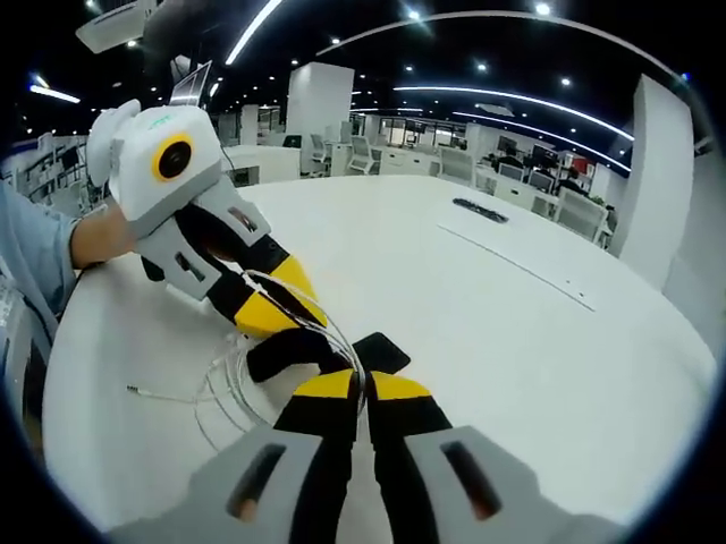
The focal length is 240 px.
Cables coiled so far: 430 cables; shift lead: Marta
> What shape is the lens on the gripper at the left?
Round
> The spot at column 381, row 353 to the surface at column 335, row 160, how far? (in cm)
roughly 383.0 cm
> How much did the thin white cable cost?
Can't tell from the photo
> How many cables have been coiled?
430 cables
> Is the spot at column 381, row 353 farther from the camera than the surface at column 516, row 299?
no
> The surface at column 190, row 271 is less than 30 cm from camera, true?
yes
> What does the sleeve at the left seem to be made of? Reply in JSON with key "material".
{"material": "fabric"}
> Tell me the distance from the camera to the surface at column 216, row 211. (in cm)
roughly 13.2 cm
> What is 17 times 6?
17 times 6 is 102.
